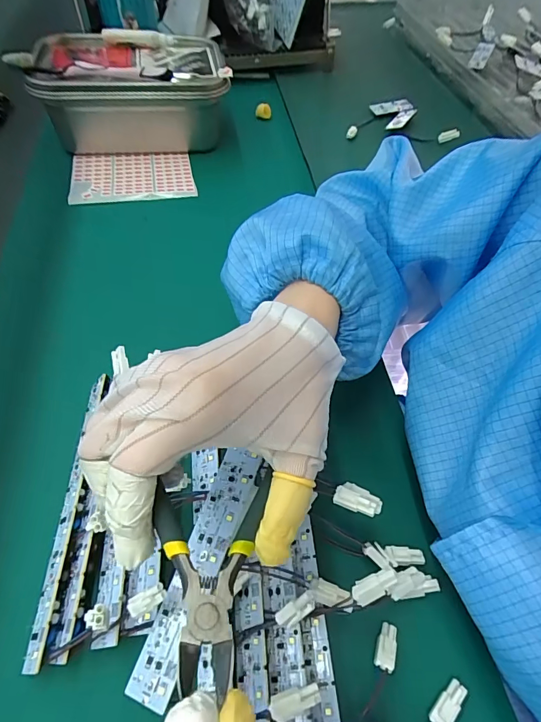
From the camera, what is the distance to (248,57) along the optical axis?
27.02 inches

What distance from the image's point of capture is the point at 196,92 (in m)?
0.49

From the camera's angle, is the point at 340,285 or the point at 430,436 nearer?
the point at 340,285

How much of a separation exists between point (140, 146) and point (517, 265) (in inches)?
20.03

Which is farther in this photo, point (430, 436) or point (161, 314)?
point (161, 314)

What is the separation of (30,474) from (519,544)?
54.9 cm

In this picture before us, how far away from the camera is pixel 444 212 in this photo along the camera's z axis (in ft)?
0.92

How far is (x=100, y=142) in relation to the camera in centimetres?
53.4

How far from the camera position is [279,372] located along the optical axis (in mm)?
176

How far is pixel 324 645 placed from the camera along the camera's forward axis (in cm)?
23.0

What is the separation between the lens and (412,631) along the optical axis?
9.62 inches

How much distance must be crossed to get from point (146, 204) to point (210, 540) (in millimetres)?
419

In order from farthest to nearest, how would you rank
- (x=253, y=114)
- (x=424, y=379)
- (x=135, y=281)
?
(x=253, y=114) → (x=135, y=281) → (x=424, y=379)

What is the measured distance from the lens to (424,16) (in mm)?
764

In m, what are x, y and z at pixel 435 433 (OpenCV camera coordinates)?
(0.108, 0.048, 0.261)

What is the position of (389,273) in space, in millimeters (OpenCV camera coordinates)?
(84, -62, 285)

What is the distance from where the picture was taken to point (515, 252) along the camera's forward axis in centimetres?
22.8

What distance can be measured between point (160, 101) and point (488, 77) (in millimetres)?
513

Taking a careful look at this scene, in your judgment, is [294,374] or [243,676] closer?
[294,374]

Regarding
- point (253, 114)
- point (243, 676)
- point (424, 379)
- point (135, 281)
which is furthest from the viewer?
point (253, 114)

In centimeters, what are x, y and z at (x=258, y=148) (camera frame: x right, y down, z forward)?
(-1.9, -33.5, 63.7)

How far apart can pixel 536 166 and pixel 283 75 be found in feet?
2.07

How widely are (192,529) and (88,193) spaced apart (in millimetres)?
434
